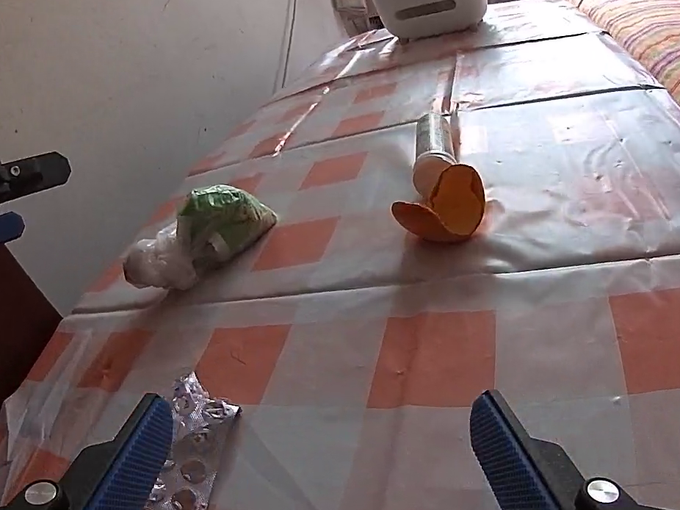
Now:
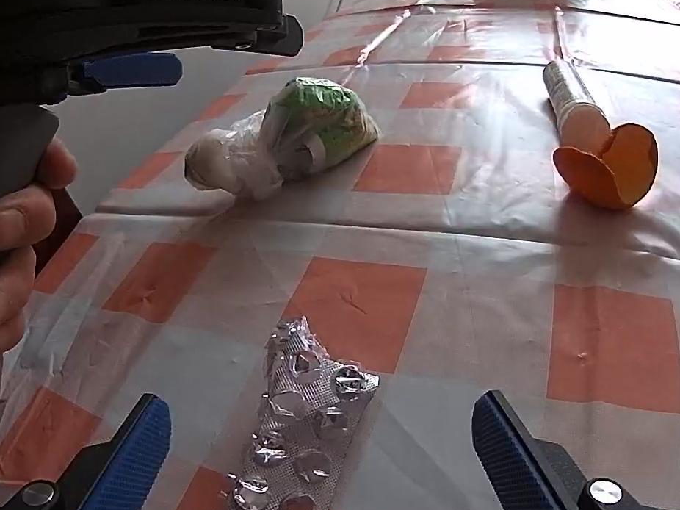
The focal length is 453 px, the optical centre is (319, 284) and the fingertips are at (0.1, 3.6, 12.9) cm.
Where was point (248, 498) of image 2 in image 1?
[151, 493]
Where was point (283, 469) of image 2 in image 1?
[174, 473]
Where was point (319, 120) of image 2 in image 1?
[216, 219]
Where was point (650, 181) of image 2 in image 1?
[481, 210]
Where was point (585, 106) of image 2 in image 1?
[429, 157]
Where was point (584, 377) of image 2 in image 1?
[399, 387]
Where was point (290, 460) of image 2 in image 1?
[177, 466]
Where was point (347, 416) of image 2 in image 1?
[215, 435]
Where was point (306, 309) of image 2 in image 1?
[205, 367]
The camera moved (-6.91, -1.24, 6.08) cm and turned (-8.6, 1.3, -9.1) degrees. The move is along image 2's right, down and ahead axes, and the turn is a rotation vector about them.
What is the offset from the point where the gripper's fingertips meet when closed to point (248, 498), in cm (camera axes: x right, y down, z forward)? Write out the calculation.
Match in image 1: (151, 493)
Lens distortion: too large to triangulate
Depth ≈ 12.7 cm
Right of the camera ≈ -2.2 cm
Down from the camera ≈ 6.6 cm
From the fingertips = (right, down, depth) − fingertips = (-2.2, 6.6, 12.7) − (0.1, 3.6, 12.9) = (-2.3, 3.0, -0.2) cm
Between the fingers? no
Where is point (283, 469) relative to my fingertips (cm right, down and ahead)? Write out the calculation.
Match in image 1: (174, 473)
Lens distortion: too large to triangulate
Depth ≈ 13.5 cm
Right of the camera ≈ -1.1 cm
Down from the camera ≈ 5.9 cm
From the fingertips = (right, down, depth) − fingertips = (-1.1, 5.9, 13.5) − (0.1, 3.6, 12.9) = (-1.2, 2.3, 0.6) cm
Between the fingers? no
